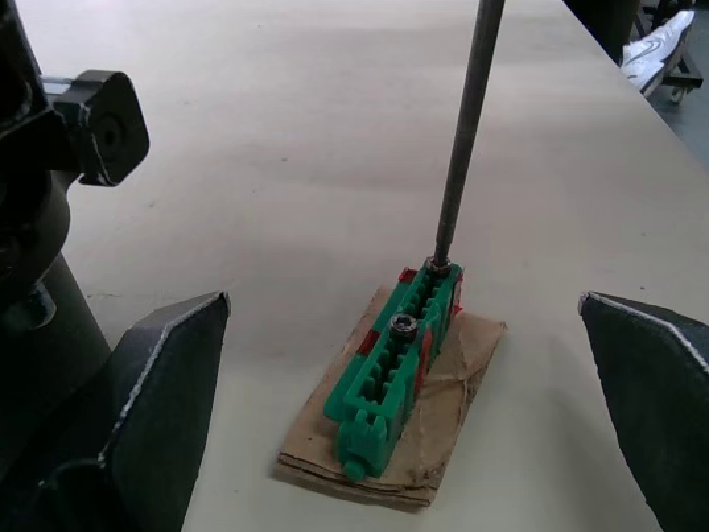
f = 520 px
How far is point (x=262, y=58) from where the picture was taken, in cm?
23.8 centimetres

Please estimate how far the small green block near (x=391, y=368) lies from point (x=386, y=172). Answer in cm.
8.8 centimetres

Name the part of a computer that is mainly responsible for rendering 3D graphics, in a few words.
The graphics processing unit (GPU)

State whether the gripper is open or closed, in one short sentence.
The gripper is open, with its two fingers spread wide apart.

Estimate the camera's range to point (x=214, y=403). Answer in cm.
10.0 centimetres

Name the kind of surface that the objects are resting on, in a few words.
A pale, smooth tabletop

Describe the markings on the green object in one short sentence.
The green object has red patches on its sides.

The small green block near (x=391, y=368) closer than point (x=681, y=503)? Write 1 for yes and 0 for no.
0

